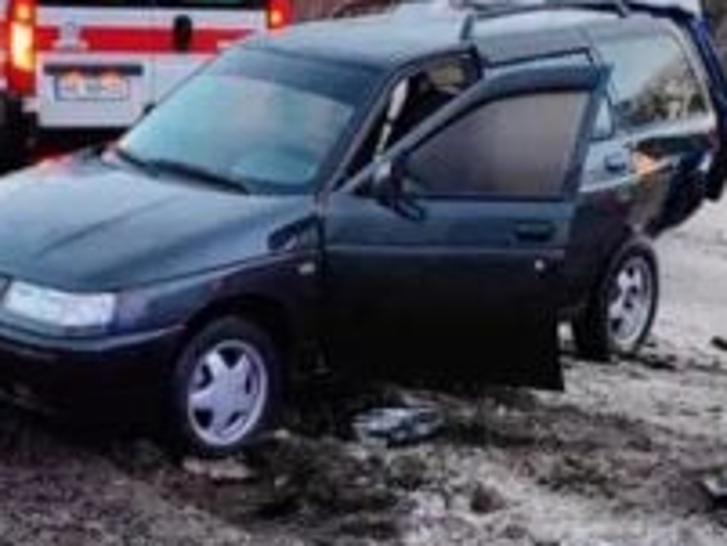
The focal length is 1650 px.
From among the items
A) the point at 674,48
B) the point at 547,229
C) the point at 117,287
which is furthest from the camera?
the point at 674,48

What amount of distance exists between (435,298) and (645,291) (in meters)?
2.22

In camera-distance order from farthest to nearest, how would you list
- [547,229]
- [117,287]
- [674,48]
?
[674,48], [547,229], [117,287]

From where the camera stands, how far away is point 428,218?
683 cm

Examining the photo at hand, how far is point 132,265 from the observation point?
6102 millimetres

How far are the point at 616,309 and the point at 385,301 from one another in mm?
2157

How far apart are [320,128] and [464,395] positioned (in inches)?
53.2

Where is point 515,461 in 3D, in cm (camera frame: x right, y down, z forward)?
(58, 72, 646)

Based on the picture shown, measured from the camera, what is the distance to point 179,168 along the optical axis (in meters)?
7.08

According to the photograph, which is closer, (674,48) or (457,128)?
(457,128)

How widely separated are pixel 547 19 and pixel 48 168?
2625mm

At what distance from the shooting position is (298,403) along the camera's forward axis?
704 cm

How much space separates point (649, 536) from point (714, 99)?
438 cm

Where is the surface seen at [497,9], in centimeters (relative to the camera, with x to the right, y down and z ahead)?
(68, -137, 873)

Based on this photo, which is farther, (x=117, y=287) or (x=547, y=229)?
(x=547, y=229)

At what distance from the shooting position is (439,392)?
7320 mm

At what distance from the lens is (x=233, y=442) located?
639 cm

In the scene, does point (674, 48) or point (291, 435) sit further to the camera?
point (674, 48)

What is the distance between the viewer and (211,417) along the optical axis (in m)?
6.32

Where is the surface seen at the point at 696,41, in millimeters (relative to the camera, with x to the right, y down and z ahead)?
(1854, -1304, 9607)

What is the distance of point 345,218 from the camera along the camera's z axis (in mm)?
6662

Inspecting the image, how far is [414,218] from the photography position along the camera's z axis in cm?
679

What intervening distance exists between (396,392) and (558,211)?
1.04 m
